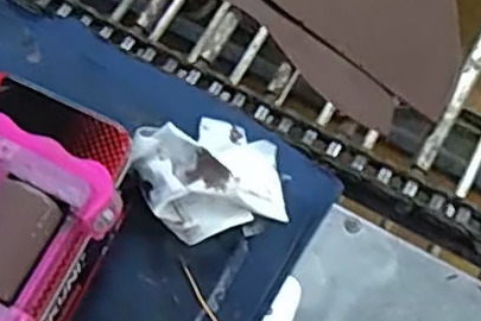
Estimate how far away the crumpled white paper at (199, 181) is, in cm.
46.8
